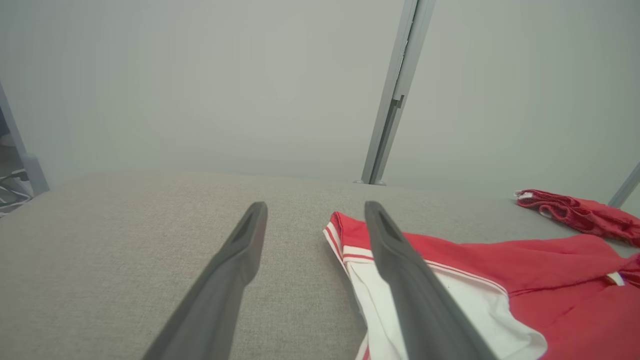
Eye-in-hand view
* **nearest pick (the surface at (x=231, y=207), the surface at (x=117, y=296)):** The surface at (x=117, y=296)
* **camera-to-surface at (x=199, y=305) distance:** 56 mm
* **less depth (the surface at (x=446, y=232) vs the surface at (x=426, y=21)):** The surface at (x=446, y=232)
